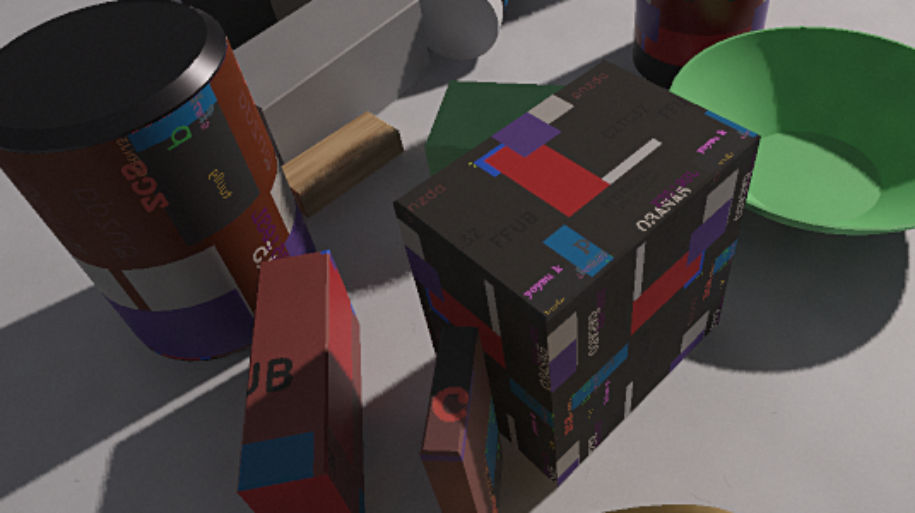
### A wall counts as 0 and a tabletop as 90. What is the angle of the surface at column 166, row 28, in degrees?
90 deg

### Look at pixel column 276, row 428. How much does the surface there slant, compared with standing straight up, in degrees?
90 deg

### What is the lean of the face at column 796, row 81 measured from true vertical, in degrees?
47 deg

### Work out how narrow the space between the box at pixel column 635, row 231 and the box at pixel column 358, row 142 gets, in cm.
10.4 cm

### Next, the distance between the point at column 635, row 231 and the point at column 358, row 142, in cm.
18.5 cm

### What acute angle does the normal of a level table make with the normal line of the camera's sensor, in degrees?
41 deg

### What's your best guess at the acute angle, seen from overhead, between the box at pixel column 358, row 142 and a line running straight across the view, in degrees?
44 deg

